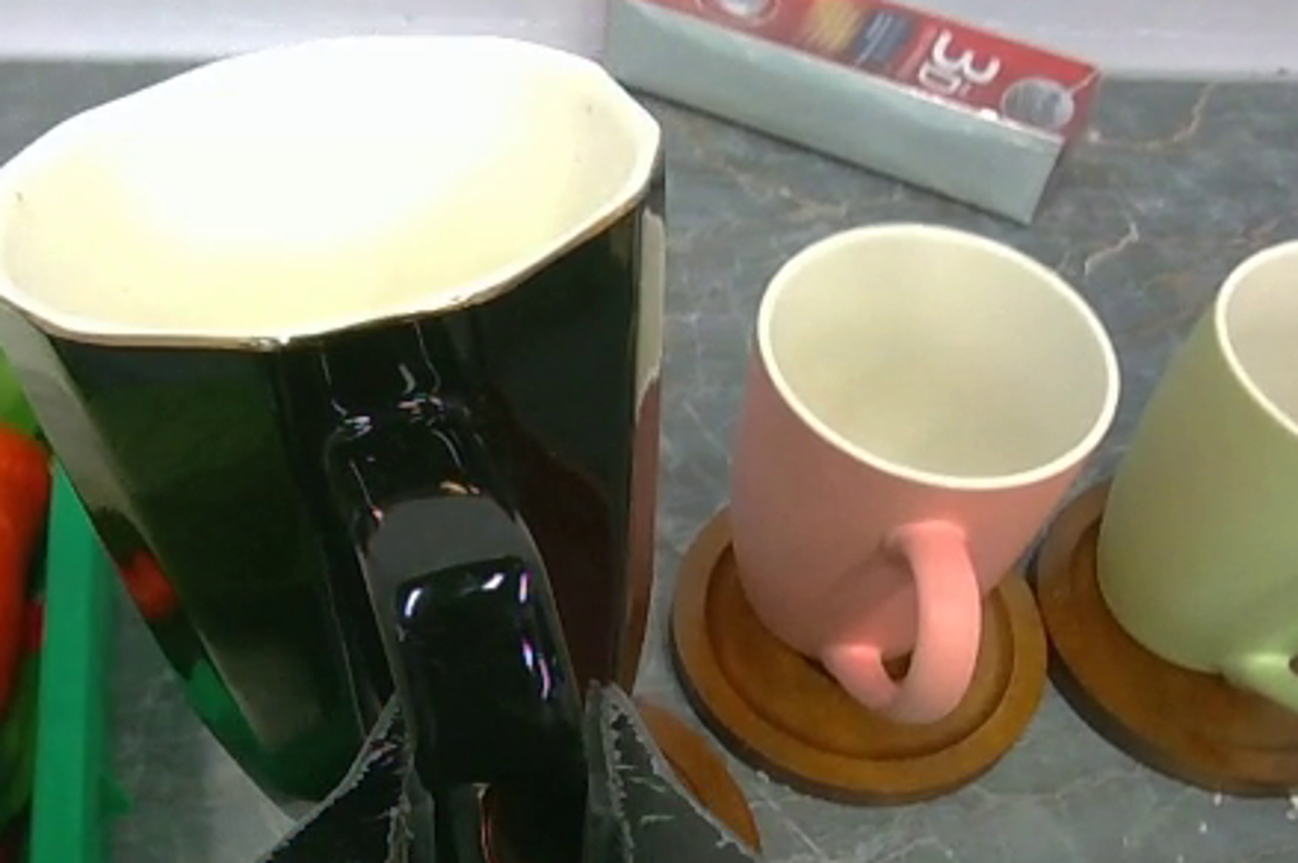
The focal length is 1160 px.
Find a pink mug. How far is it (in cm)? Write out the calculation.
Location: (929, 391)
Edge pixels: (786, 640), (999, 244)
Span in the image = √((999 - 786)² + (640 - 244)²) = 450 px
Actual span ≈ 11.7 cm
Distance = focal length × actual span / span in the image = 1160 × 11.7 / 450 = 30.2 cm
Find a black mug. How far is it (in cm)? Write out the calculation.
Location: (300, 232)
Edge pixels: (66, 468), (654, 468)
Span in the image = 654 - 66 = 588 px
Actual span ≈ 7.0 cm
Distance = focal length × actual span / span in the image = 1160 × 7.0 / 588 = 13.8 cm
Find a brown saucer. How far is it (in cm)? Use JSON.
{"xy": [767, 696], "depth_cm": 32.9}
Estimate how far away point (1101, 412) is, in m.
0.254
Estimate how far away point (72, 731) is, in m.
0.263
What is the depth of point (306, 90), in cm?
15.0
